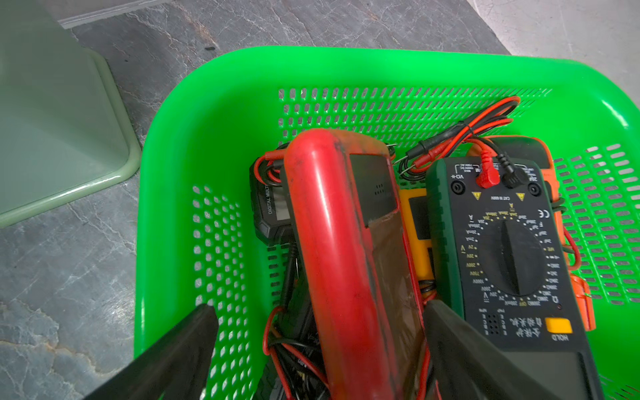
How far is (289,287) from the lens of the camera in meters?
0.17

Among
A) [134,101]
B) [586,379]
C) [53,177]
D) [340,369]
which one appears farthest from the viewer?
[134,101]

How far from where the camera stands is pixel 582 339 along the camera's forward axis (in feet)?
0.44

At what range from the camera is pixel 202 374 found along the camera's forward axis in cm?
8.1

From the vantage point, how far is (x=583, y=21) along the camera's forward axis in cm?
29.2

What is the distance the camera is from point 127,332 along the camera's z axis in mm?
159

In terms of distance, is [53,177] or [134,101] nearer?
[53,177]

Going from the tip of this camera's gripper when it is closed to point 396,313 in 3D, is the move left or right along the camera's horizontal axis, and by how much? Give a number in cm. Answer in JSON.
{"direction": "right", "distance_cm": 4.0}

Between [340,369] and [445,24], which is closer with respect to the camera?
[340,369]

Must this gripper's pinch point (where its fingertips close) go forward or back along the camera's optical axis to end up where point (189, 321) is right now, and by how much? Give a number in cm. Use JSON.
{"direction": "back", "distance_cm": 2.0}

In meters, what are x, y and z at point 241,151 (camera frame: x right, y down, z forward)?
(-0.055, -0.026, 0.158)

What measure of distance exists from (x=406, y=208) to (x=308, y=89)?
119 mm

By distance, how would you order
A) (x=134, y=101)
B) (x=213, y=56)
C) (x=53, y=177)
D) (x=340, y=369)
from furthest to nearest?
(x=213, y=56)
(x=134, y=101)
(x=53, y=177)
(x=340, y=369)

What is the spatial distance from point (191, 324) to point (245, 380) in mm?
83

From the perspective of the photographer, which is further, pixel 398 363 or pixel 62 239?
pixel 62 239

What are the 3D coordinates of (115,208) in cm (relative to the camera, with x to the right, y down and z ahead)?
(-16.2, 1.3, 17.7)

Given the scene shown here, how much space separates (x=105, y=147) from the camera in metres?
0.16

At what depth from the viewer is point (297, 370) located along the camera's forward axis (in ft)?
0.42

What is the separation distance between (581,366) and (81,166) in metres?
0.34

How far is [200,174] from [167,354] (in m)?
0.08

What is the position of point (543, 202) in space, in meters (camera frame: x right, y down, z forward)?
(0.158, 0.008, 0.158)

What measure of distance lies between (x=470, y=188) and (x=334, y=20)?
25.0 centimetres

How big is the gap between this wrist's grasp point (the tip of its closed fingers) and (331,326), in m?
0.008

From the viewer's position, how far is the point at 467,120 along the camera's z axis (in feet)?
0.62

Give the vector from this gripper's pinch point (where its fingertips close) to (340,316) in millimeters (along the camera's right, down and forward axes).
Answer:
(9, 0, 1)

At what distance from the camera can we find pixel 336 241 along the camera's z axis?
0.10 m

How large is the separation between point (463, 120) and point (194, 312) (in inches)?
8.67
